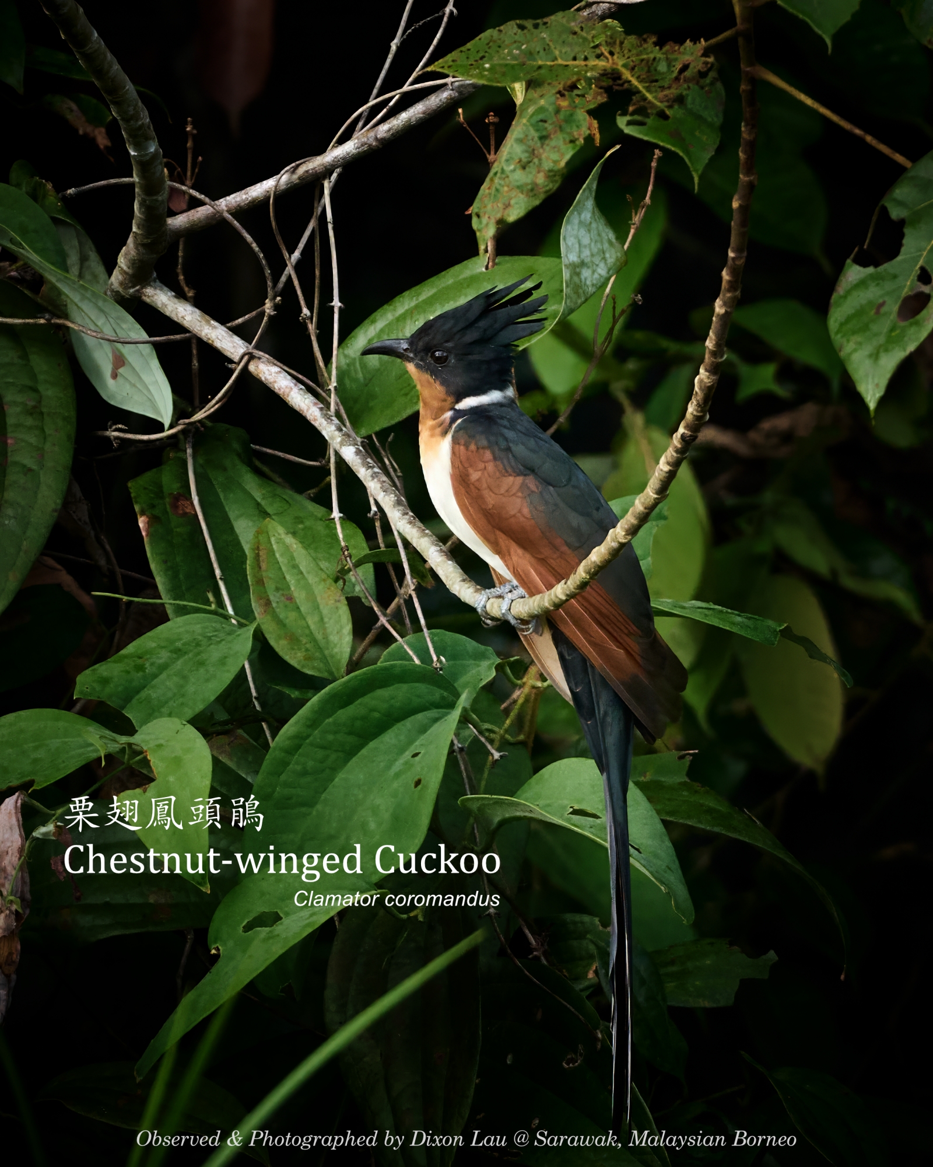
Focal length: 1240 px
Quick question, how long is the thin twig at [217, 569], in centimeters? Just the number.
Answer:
18.7
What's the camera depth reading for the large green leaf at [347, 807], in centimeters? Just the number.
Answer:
56.6
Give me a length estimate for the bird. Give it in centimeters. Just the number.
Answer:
42.1
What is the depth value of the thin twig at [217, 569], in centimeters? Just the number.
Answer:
68.3
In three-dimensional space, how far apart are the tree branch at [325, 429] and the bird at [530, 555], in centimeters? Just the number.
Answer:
12.9
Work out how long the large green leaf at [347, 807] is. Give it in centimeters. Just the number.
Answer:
22.3
